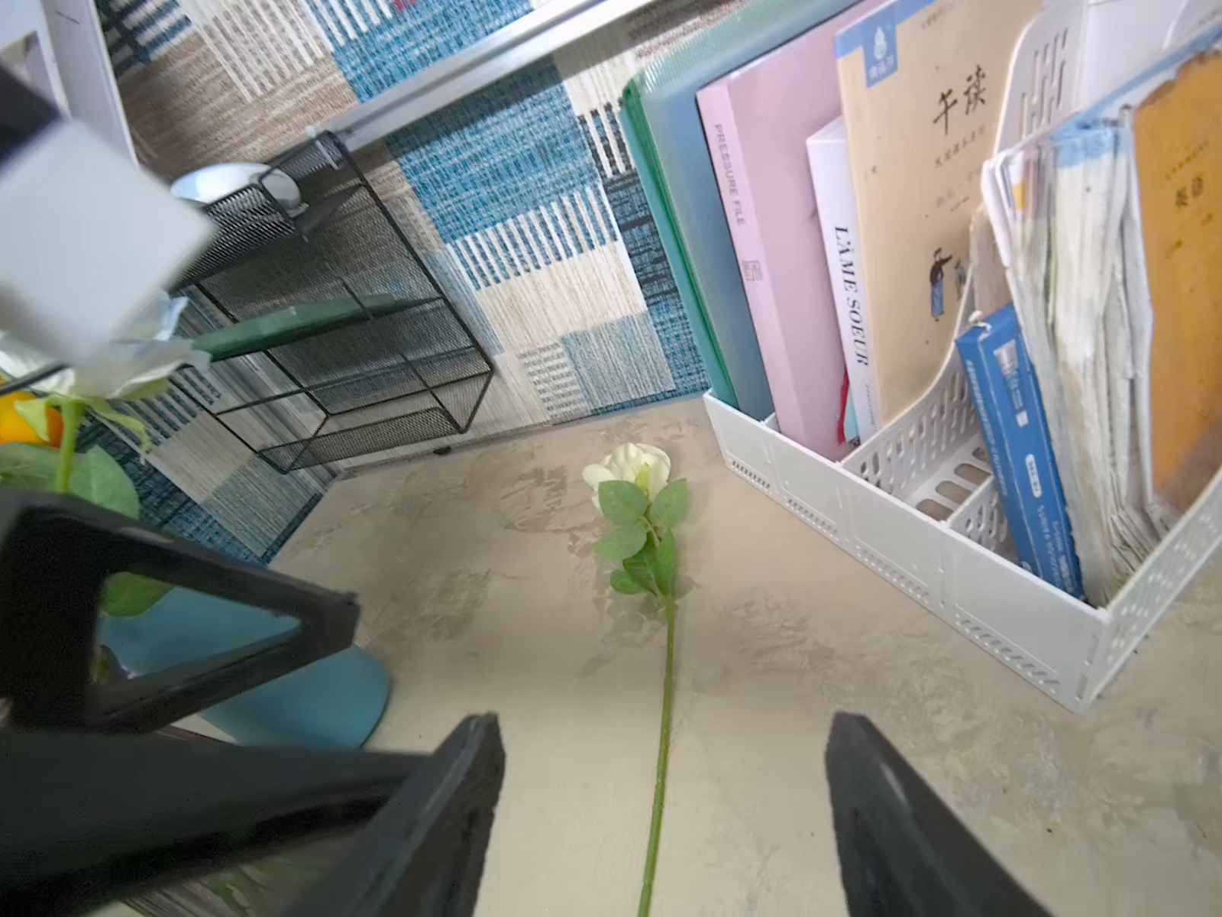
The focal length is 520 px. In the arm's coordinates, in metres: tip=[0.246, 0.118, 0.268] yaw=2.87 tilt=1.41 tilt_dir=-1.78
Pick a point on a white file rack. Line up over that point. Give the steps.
White file rack: at (1065, 644)
Where the gripper would land: below the image
Offset right in the image ≈ 0.149 m
Offset up in the image ≈ 0.116 m
Image right, in the arm's axes = (cos(yaw), sin(yaw)) = (cos(2.87), sin(2.87)) = (-0.963, 0.268)
Image up, in the arm's axes = (-sin(yaw), cos(yaw)) = (-0.268, -0.963)
Move = offset right × image right + offset up × image up = 0.149 × (-0.963, 0.268) + 0.116 × (-0.268, -0.963) = (-0.175, -0.072) m
New position = tip + move = (0.246, 0.118) + (-0.175, -0.072) = (0.071, 0.046) m
Length of the move = √((-0.175)² + (-0.072)²) = 0.189 m
Lined up already (within 0.02 m)? 0.189 ≥ 0.02, so no
